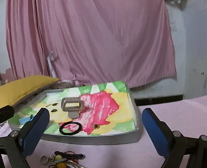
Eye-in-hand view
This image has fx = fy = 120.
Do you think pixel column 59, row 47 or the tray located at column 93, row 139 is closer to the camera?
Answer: tray located at column 93, row 139
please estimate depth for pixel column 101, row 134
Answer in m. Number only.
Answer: 0.238
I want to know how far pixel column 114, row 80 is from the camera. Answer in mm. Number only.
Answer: 1393
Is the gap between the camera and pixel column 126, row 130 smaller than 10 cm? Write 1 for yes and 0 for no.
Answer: 0
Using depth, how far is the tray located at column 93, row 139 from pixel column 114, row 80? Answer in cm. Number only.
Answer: 121.2
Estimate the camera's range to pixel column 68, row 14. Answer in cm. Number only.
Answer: 116.4
